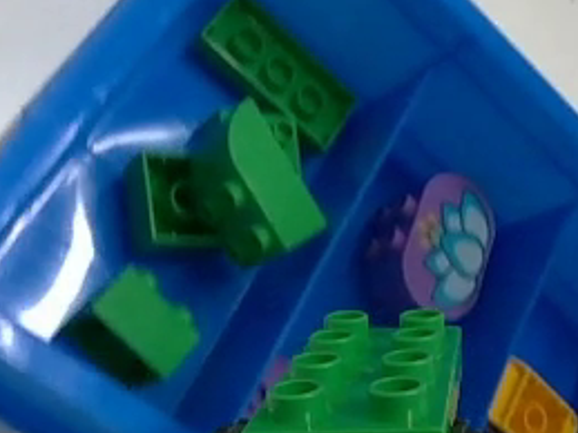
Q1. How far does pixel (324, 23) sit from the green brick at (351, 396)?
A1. approx. 226 millimeters

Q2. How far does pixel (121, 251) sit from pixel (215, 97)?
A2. approx. 75 millimeters

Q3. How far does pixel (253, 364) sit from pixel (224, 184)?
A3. approx. 58 millimeters

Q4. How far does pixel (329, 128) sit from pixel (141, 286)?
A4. approx. 119 millimeters

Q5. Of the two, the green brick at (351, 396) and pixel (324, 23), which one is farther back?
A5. pixel (324, 23)

